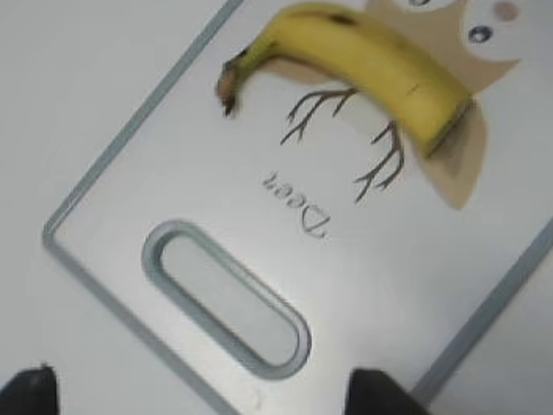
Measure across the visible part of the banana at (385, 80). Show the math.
Physical size ~ 12.4 cm
Endpoints: (243, 50), (470, 99)
Size in the image = sqrt((470 - 243)**2 + (99 - 50)**2) = 232 px
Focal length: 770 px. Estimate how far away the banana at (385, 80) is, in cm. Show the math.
Depth = focal length * physical size / size in the image = 770 * 12.4 / 232 = 41.2 cm
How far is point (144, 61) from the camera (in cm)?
47.2
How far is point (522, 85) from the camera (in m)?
0.401
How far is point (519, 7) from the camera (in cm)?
40.9
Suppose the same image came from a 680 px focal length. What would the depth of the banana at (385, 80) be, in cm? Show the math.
Depth = focal length * physical size / size in the image = 680 * 12.4 / 232 = 36.3 cm
